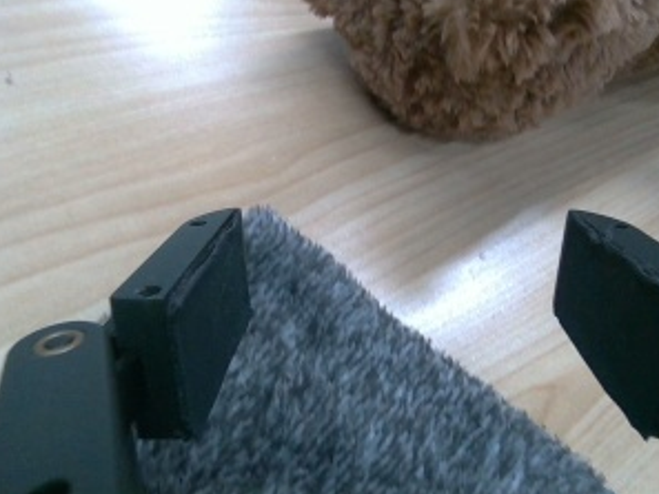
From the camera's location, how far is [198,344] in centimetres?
8.3

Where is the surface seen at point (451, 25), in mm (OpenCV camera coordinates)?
(43, -78, 166)

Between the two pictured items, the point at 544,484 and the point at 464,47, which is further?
the point at 464,47

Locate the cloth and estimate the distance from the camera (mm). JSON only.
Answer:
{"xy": [347, 404], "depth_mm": 132}

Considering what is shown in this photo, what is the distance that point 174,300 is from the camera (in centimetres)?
7.6

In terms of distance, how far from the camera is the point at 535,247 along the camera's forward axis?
0.631ft

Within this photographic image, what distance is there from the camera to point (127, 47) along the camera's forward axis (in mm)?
226

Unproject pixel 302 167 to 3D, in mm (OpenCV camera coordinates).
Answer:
(-11, -33, 201)

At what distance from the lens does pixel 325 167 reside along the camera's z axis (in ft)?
0.664

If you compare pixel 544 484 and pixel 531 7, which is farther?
pixel 531 7

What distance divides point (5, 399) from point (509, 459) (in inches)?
4.62

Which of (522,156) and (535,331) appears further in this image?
(522,156)

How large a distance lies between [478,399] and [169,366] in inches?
3.69

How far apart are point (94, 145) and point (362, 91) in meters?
0.118

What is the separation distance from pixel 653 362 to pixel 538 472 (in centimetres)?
7.0

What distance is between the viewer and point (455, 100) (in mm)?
191

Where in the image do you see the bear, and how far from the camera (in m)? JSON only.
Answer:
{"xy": [478, 49], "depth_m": 0.165}

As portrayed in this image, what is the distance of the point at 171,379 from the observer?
7.6 centimetres

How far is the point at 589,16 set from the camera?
151mm
